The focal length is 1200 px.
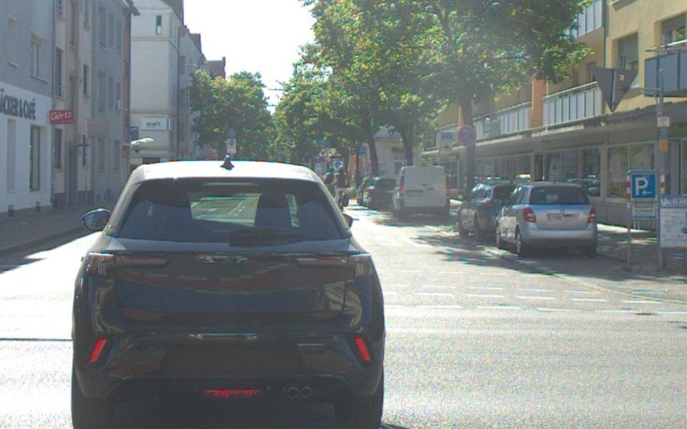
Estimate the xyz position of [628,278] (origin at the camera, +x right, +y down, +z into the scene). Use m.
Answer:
(4.61, 0.97, 19.82)

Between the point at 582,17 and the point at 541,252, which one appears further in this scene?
the point at 582,17

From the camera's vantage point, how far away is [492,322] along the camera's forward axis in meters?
12.5

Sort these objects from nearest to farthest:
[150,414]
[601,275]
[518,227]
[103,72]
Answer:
1. [150,414]
2. [601,275]
3. [518,227]
4. [103,72]

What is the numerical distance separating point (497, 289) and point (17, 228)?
1874 cm

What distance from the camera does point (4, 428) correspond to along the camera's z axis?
6958 mm

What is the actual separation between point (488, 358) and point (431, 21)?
85.4ft

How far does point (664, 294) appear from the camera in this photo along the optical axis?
1721 cm

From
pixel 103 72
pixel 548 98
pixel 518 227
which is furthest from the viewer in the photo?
pixel 103 72

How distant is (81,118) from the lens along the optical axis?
4883 cm

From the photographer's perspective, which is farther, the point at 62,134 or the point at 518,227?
the point at 62,134

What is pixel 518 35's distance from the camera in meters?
33.0

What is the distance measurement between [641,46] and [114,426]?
102ft

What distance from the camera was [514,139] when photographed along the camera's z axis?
169 feet

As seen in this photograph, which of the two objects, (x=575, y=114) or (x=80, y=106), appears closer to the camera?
(x=575, y=114)

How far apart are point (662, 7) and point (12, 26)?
18.9 meters

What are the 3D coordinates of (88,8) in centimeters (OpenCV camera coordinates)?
(-1099, -843, 5104)

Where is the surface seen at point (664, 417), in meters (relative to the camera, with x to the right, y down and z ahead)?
(1.97, 1.19, 7.56)

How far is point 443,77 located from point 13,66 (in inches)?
498

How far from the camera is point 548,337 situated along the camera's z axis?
11.3 meters

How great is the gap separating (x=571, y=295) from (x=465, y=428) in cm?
965

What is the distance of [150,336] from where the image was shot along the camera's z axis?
6.41 meters

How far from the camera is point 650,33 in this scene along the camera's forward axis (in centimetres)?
3469
